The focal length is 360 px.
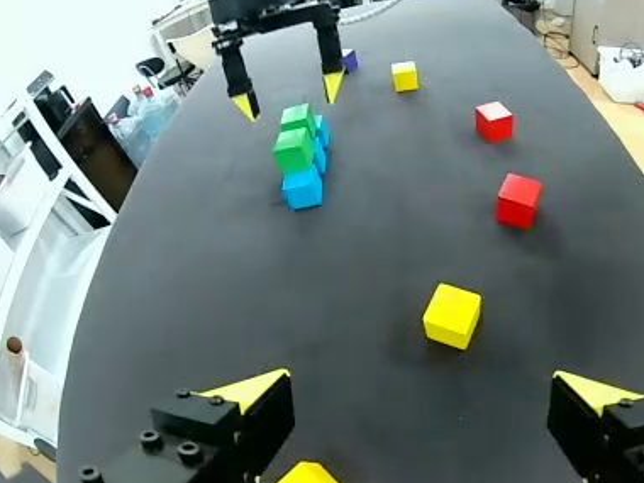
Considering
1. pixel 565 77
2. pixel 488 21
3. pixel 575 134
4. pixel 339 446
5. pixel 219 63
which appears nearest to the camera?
pixel 339 446

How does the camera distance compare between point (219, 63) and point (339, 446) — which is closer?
point (339, 446)

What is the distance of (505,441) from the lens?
0.179 metres

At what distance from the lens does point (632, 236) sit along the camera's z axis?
0.218 m

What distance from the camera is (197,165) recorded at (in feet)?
1.595

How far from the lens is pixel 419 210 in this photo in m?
0.310

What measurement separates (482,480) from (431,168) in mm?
281

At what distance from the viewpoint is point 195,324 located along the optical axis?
1.047 ft

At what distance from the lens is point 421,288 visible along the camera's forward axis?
0.265 m

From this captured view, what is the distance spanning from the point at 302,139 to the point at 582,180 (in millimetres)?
272

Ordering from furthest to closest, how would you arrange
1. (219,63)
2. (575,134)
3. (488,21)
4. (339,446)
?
(219,63)
(488,21)
(575,134)
(339,446)

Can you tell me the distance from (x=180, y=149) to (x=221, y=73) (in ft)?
0.909

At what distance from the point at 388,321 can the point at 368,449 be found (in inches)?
3.82

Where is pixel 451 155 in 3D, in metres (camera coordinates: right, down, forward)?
(0.129, -0.090, 0.340)

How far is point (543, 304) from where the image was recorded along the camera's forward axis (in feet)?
0.726

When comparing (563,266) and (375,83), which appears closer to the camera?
(563,266)

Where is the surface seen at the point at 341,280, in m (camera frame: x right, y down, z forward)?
(0.016, 0.032, 0.294)

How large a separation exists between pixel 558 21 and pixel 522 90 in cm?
243.7

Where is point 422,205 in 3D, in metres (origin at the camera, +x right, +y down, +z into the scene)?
(0.091, -0.033, 0.313)

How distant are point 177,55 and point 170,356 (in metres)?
2.238

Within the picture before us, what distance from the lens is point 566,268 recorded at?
0.751 ft

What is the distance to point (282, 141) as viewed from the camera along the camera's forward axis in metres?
0.337

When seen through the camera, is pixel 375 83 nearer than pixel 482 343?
No
